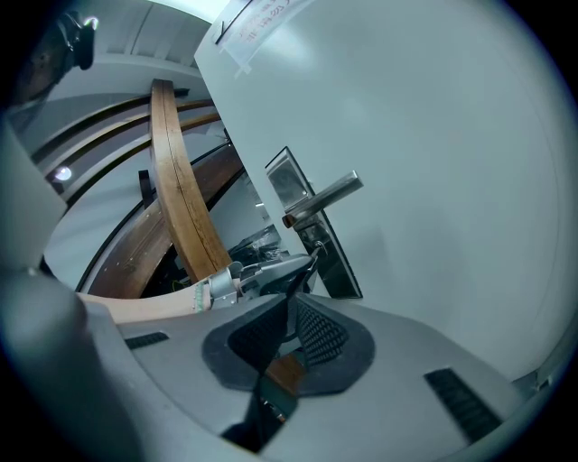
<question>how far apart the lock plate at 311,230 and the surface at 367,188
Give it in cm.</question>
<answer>About 12.1 cm</answer>
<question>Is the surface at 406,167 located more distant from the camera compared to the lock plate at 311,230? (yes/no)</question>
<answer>No</answer>
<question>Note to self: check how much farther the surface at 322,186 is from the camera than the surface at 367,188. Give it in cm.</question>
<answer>About 3.9 cm</answer>
